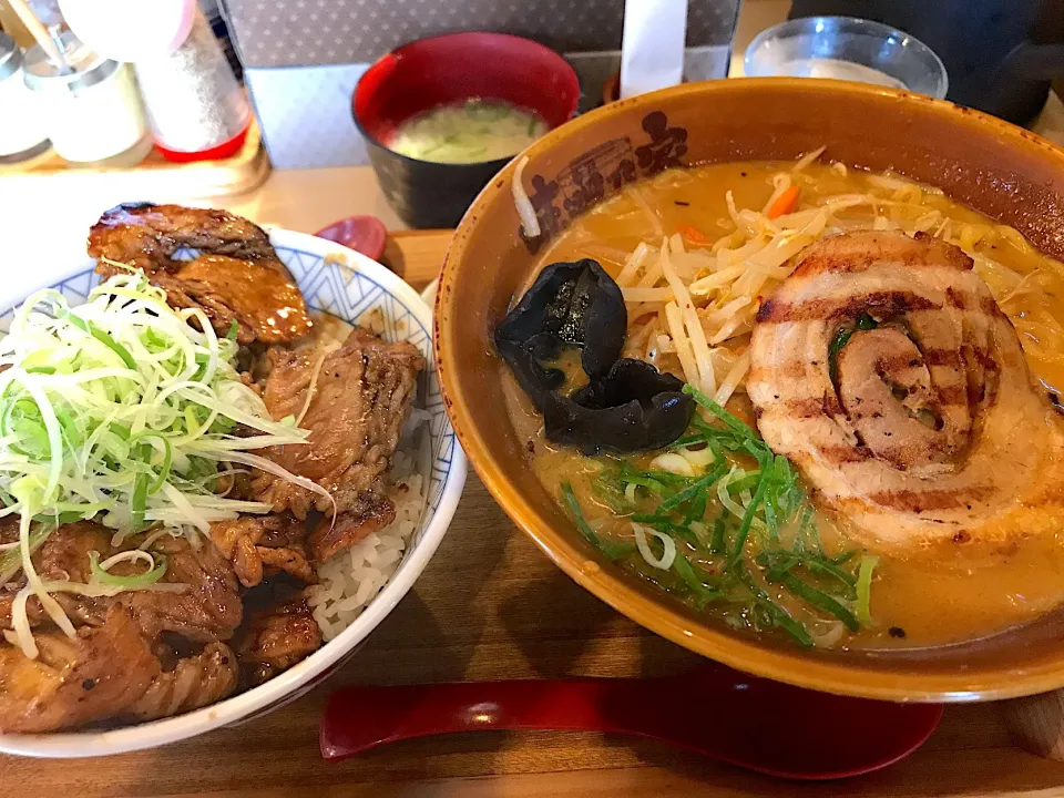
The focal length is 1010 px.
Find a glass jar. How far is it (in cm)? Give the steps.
Pixel: (89, 105)
Opposite edges: (39, 45), (136, 163)
Size in the image = √((136 - 39)² + (163 - 45)²) = 153 px
Real size ≈ 6.7 cm
Distance from the camera = focal length · real size / size in the image = 1010 · 6.7 / 153 = 44.2 cm
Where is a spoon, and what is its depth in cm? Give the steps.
Pixel: (648, 713)
Opposite edges: (325, 708), (932, 730)
Size in the image = √((932 - 325)² + (730 - 708)²) = 607 px
Real size ≈ 18.5 cm
Distance from the camera = focal length · real size / size in the image = 1010 · 18.5 / 607 = 30.8 cm
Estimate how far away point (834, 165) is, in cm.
37.2
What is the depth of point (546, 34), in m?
0.45
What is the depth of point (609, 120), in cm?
35.2
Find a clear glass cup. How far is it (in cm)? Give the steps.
Pixel: (846, 54)
Opposite edges: (750, 43), (943, 65)
Size in the image = √((943 - 750)² + (65 - 43)²) = 194 px
Real size ≈ 8.8 cm
Distance from the camera = focal length · real size / size in the image = 1010 · 8.8 / 194 = 45.8 cm
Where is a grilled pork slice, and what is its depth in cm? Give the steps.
Pixel: (339, 432)
Opposite edges: (317, 559), (359, 328)
Size in the image = √((359 - 317)² + (559 - 328)²) = 235 px
Real size ≈ 7.4 cm
Distance from the camera = focal length · real size / size in the image = 1010 · 7.4 / 235 = 31.8 cm
